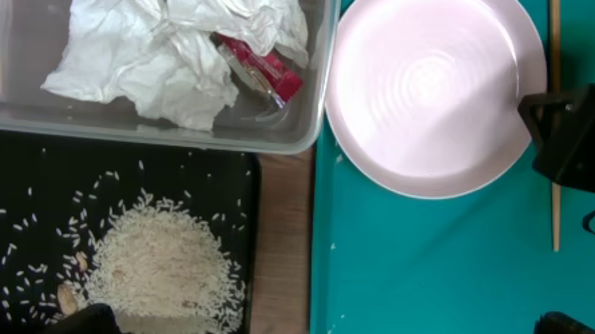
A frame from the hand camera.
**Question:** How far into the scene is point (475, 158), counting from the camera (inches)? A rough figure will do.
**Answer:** The depth is 14 in.

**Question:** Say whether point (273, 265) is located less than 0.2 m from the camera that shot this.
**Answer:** No

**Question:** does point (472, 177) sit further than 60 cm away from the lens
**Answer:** No

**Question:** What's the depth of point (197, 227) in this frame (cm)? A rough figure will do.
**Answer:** Roughly 38 cm.

